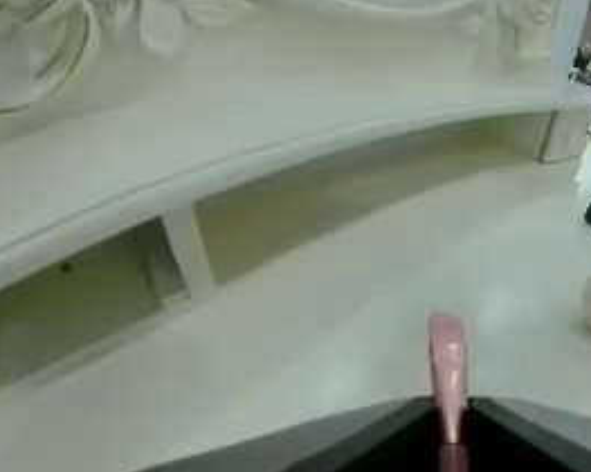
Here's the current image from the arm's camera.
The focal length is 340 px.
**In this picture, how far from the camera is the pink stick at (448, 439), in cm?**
8.8

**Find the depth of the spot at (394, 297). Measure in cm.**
19.7

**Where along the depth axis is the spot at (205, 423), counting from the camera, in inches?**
6.0

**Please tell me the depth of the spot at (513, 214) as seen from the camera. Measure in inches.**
9.9

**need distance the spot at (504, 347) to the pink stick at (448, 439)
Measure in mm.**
95

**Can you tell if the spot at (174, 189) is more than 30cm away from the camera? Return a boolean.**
False

